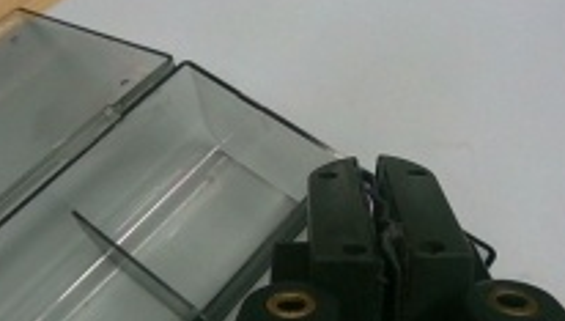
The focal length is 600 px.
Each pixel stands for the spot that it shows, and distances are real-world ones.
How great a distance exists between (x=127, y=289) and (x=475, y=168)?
0.14 metres

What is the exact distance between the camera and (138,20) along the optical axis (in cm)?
29.1

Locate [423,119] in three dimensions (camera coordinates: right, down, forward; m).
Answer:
(0.059, -0.017, 0.249)

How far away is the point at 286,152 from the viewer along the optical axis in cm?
20.7

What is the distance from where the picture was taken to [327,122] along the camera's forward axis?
25.1 cm

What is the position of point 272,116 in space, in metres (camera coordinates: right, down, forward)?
(-0.003, -0.014, 0.196)

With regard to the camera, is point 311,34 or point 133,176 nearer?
point 133,176

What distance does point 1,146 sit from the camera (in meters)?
0.25

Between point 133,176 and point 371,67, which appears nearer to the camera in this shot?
point 133,176

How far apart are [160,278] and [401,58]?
0.14 metres

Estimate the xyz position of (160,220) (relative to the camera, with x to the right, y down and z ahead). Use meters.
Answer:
(-0.046, 0.023, 0.229)

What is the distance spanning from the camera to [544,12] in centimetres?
27.9

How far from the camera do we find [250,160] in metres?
0.23

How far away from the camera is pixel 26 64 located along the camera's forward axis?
278mm

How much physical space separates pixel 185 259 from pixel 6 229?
0.07 metres

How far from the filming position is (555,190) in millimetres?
226

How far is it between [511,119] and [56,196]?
18.6cm

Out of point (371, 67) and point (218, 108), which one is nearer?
point (218, 108)

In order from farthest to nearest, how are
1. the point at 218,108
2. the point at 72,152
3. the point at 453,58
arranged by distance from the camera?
the point at 453,58, the point at 218,108, the point at 72,152

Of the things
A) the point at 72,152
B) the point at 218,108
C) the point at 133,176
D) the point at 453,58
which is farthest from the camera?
the point at 453,58

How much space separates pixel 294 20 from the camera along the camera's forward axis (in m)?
0.28
